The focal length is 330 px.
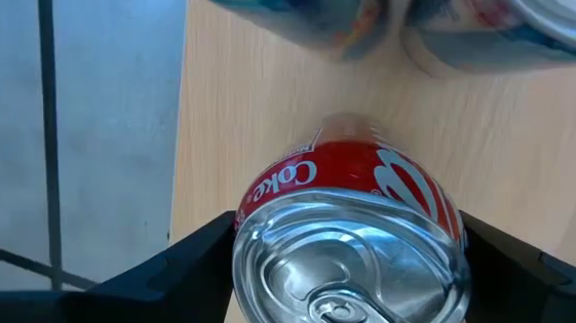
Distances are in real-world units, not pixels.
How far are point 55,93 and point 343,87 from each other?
1697mm

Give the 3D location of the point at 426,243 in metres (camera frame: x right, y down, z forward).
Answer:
(0.030, 0.018, 0.069)

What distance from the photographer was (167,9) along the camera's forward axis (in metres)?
1.25

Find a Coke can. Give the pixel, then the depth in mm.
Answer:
(351, 248), 71 mm

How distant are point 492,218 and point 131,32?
144.7 centimetres

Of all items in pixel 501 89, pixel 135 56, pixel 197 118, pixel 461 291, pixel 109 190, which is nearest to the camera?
pixel 461 291

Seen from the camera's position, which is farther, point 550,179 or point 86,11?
point 86,11

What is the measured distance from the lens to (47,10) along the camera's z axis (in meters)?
1.42

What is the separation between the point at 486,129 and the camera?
0.17 m

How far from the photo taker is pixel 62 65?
4.761 ft

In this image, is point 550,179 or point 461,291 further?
point 550,179

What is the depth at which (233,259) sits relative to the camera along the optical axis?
0.08m

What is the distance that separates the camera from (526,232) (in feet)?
0.58

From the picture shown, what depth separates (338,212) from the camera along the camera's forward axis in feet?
0.23

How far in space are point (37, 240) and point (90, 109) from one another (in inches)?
33.00

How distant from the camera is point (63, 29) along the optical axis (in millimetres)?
1413

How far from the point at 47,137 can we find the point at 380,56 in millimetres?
1807

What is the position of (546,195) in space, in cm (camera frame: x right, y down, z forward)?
(13.9, 1.8, 17.1)
